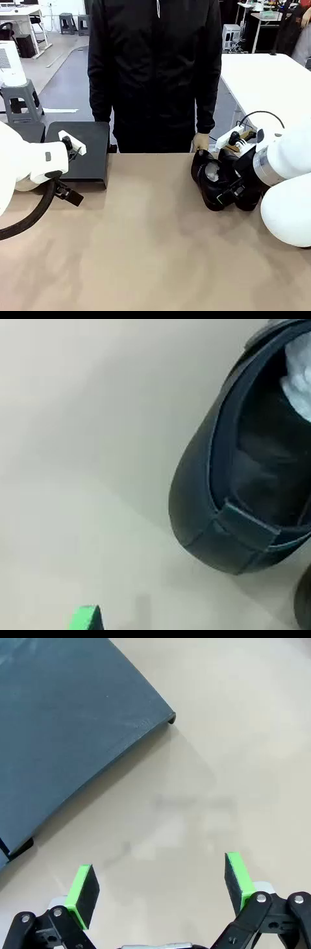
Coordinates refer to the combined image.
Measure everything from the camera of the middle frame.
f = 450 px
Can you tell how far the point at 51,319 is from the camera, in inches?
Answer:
11.1in
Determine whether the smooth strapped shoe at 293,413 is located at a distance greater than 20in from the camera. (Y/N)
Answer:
N
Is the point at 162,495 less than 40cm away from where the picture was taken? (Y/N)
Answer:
Y
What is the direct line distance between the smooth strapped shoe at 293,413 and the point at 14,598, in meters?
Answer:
0.195m
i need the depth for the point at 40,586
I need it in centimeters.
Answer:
25.4cm
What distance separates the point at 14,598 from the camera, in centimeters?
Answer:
25.2cm
